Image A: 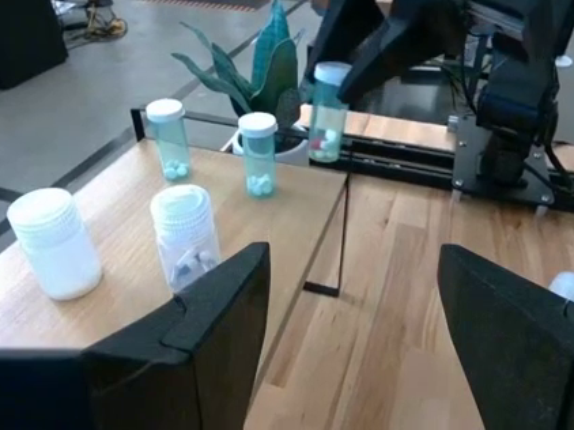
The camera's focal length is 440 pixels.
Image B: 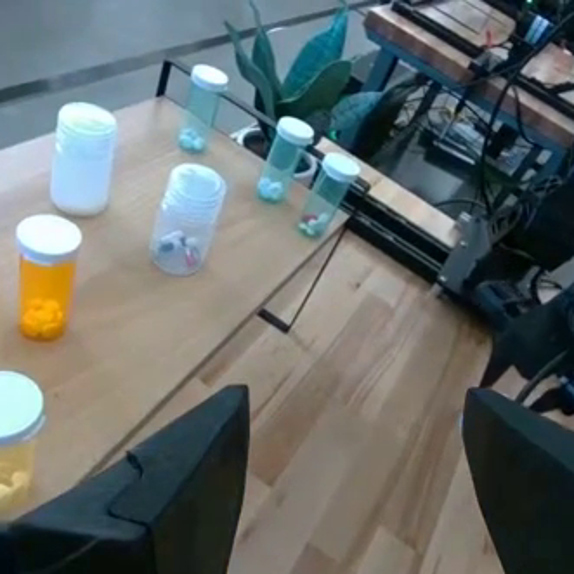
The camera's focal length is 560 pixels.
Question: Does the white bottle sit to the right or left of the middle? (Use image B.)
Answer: left

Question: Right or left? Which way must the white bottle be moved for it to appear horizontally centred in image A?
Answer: right

